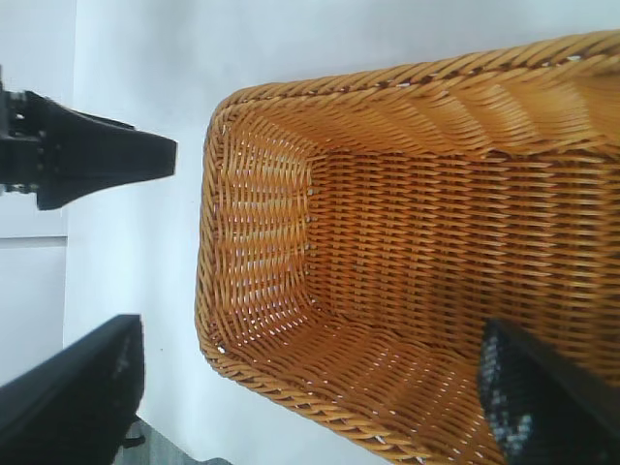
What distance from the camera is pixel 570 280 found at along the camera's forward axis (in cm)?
25.9

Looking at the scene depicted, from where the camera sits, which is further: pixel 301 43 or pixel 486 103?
pixel 301 43

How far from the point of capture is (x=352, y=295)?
1.150 ft

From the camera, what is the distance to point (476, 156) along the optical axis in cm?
29.2

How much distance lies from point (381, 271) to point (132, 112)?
38.2 cm

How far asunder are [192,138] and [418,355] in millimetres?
311

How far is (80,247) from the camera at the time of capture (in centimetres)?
66.3

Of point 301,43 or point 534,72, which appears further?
point 301,43

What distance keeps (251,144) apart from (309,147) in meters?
0.044

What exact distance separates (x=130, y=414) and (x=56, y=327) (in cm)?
72.4

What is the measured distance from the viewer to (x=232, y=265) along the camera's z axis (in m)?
0.356

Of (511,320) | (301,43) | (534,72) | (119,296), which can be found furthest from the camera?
(119,296)

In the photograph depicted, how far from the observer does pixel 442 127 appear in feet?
0.875

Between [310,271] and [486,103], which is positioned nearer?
[486,103]

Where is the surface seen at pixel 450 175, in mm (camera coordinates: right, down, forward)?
(84, -28, 304)

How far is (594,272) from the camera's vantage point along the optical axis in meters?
0.252

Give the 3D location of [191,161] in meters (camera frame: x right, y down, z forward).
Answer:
(-0.121, -0.060, 0.496)

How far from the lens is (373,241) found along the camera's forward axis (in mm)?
339

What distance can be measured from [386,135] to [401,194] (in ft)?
0.146

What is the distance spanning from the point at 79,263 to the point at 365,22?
503 millimetres

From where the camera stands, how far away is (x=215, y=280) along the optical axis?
34.9cm

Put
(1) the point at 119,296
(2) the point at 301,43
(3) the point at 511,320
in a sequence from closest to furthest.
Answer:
(3) the point at 511,320 < (2) the point at 301,43 < (1) the point at 119,296

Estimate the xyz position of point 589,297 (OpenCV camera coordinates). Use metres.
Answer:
(0.139, 0.038, 0.252)
